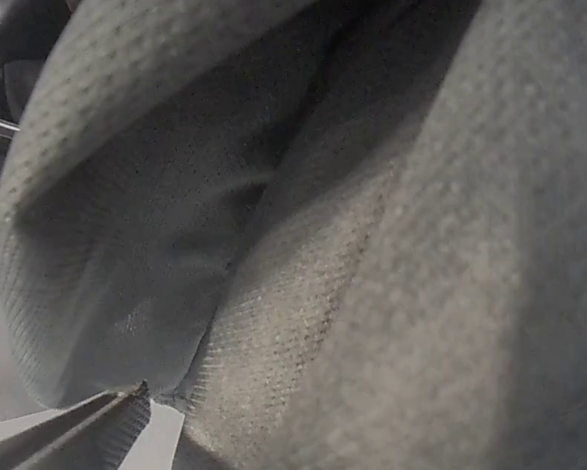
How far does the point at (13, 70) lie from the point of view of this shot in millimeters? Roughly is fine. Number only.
324

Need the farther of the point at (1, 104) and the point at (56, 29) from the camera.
point at (56, 29)

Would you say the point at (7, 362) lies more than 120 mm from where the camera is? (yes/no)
yes

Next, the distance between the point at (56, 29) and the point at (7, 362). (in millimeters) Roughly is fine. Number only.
362

